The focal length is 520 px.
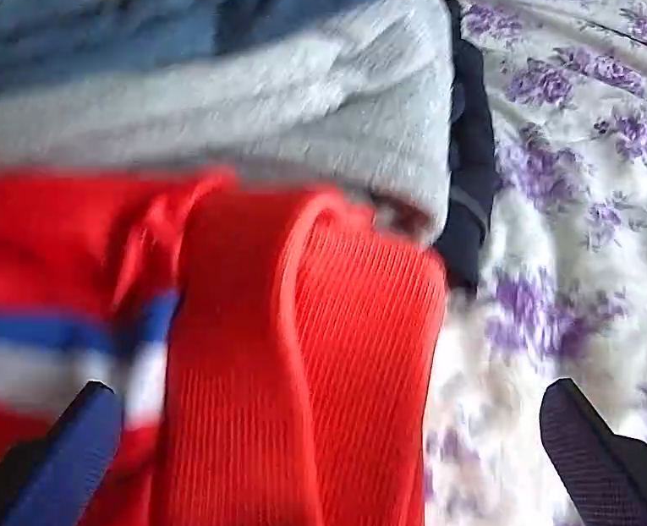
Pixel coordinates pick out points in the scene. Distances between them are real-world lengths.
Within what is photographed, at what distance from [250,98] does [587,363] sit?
5.52 inches

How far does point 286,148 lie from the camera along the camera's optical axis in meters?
0.153

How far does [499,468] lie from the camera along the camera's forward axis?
134mm

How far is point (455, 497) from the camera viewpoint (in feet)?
0.419

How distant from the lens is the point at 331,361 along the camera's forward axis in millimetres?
108

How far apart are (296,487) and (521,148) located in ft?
0.716

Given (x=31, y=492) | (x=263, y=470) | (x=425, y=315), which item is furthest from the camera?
(x=425, y=315)

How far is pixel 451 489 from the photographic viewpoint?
129mm

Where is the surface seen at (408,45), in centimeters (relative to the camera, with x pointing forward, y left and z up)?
(15.8, -2.7, 7.1)

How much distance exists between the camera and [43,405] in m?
0.110

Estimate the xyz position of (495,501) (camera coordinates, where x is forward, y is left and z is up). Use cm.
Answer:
(12.7, -4.7, -6.6)

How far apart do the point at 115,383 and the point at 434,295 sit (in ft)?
0.251

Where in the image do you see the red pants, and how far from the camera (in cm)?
(263, 383), 10.3 cm

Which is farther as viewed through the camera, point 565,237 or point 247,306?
point 565,237

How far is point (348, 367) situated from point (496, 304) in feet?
0.291

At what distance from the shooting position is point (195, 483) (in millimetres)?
95

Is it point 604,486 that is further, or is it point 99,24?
point 99,24

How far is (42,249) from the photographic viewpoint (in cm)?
13.3
